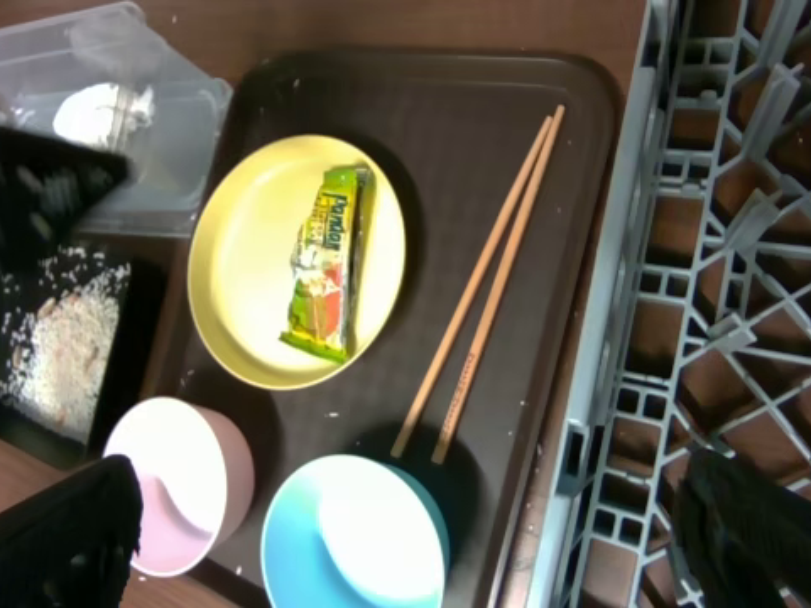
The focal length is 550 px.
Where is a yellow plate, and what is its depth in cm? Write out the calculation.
Position in the image: (259, 208)
Endpoints: (239, 377), (354, 148)
Apparent size = sqrt((354 - 239)^2 + (377 - 148)^2) = 256 px
Actual size ≈ 18.7 cm
Distance from the camera = focal length * actual size / apparent size = 550 * 18.7 / 256 = 40.2 cm
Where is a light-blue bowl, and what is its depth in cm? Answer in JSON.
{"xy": [357, 532], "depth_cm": 35.6}
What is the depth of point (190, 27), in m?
0.50
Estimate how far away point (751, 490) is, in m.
0.08
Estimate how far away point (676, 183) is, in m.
0.30
